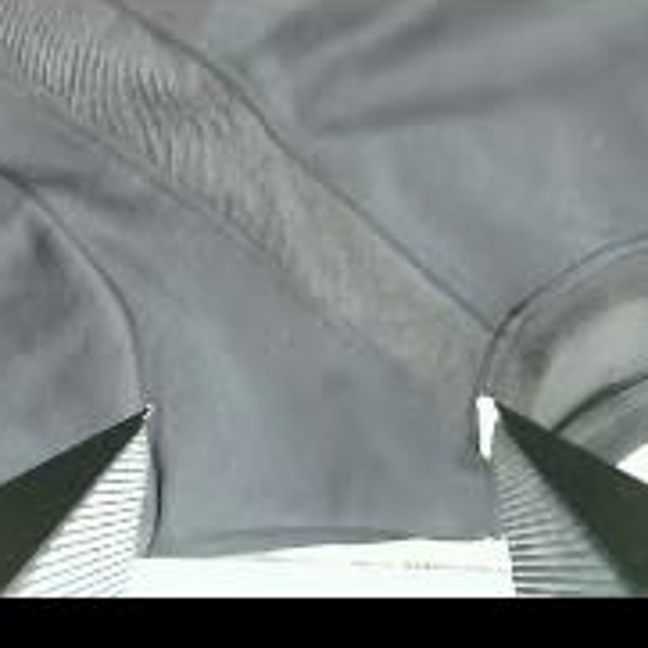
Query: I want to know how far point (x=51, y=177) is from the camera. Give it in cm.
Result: Around 30.5 cm.
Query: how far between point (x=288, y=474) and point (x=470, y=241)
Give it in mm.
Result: Around 114 mm.
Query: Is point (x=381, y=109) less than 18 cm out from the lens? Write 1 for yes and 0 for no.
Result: 0
